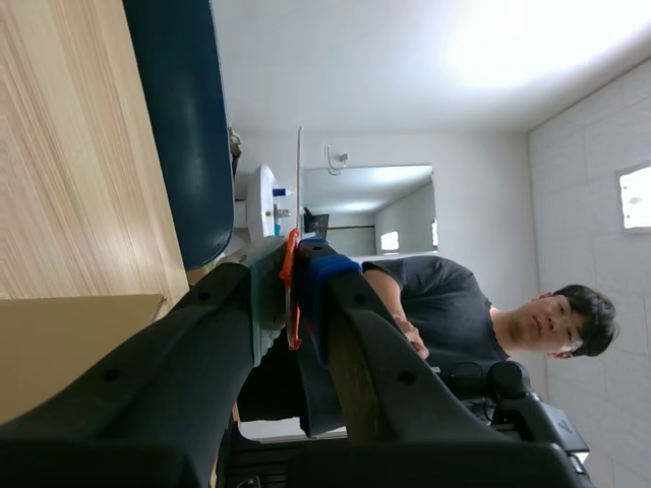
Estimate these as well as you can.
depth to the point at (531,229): 283 centimeters
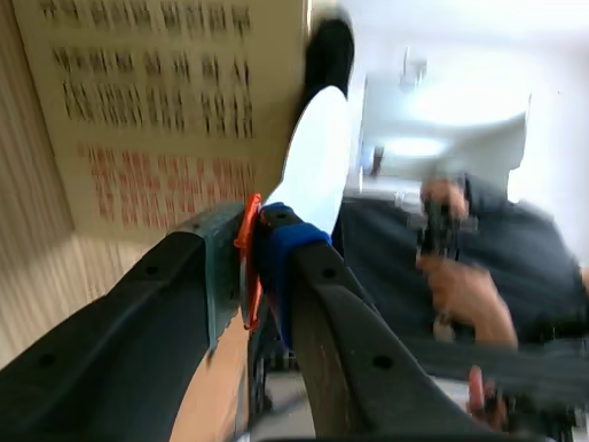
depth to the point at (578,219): 253 centimeters
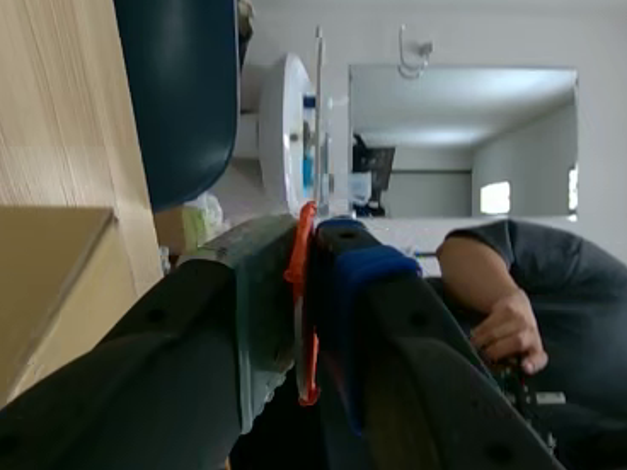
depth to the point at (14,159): 36 centimeters
